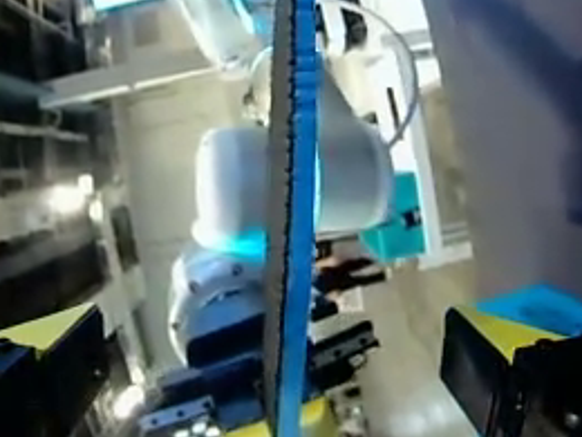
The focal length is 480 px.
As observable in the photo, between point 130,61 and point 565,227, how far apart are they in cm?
711.6

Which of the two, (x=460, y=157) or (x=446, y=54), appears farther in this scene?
(x=460, y=157)

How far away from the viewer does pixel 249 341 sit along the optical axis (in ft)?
0.835

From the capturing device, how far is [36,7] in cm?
625.2

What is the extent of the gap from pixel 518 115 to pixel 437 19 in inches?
13.92

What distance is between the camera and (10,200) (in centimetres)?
588.2

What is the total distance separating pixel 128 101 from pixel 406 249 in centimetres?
716.0

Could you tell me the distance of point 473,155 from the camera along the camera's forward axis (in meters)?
0.923

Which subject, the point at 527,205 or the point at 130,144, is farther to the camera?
the point at 130,144

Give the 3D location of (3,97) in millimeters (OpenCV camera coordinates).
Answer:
(-4076, -1556, 5648)

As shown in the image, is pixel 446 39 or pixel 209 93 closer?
pixel 446 39

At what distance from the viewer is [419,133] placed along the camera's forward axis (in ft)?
4.874

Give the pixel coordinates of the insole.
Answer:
[285,236]

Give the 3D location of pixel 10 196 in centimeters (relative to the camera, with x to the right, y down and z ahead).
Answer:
(-396.2, -17.3, 587.7)

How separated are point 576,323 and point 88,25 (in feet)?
26.476

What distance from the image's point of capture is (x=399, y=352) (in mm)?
5728

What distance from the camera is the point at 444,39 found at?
3.026 feet

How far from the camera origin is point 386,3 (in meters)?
3.091
